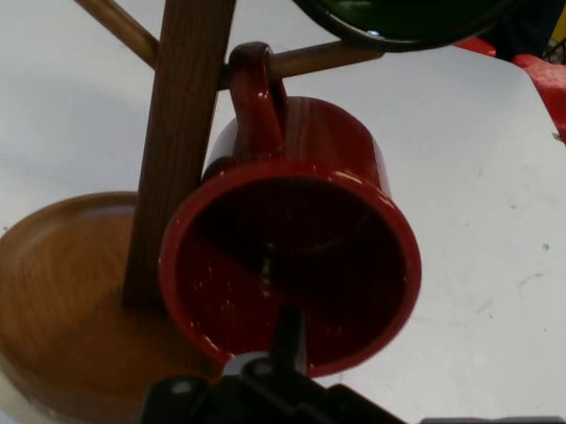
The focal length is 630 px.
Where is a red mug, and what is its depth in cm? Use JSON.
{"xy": [292, 220], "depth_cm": 32.0}
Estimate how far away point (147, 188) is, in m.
0.26
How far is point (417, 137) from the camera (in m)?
0.57
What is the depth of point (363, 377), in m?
0.33
